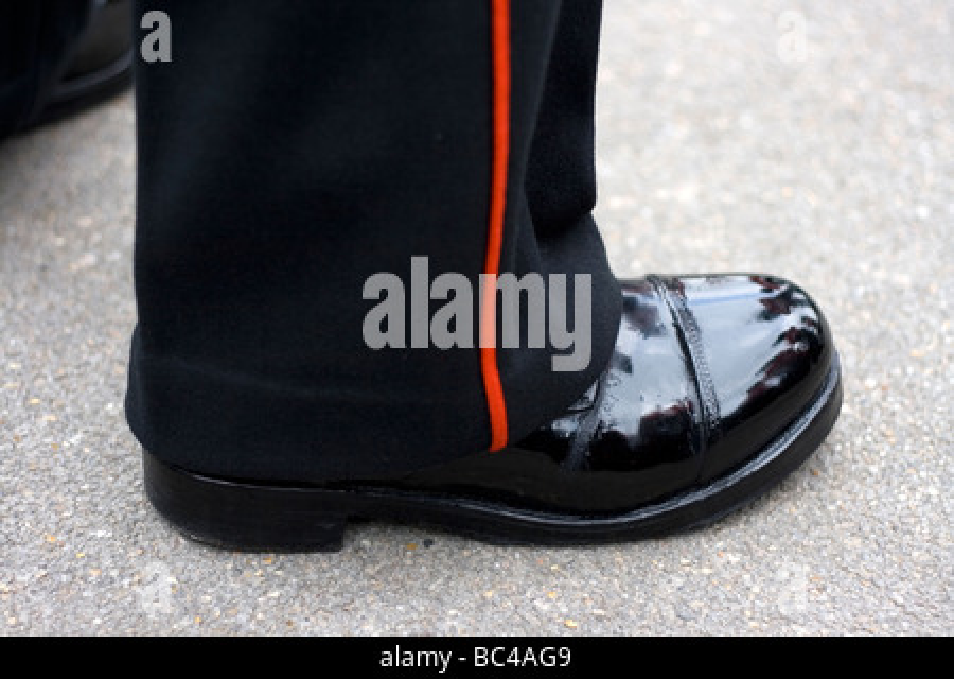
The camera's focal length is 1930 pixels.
the shoe toe cap - width: 8.2 centimetres.
the shoe heel located at 242,512 long side: 8.5 centimetres.
3D distance between the shoe heel located at 242,512 and the shoe toe cap located at 755,359: 23.1 centimetres.
longest extent of the shoe sole located at 450,512: 28.2 centimetres.
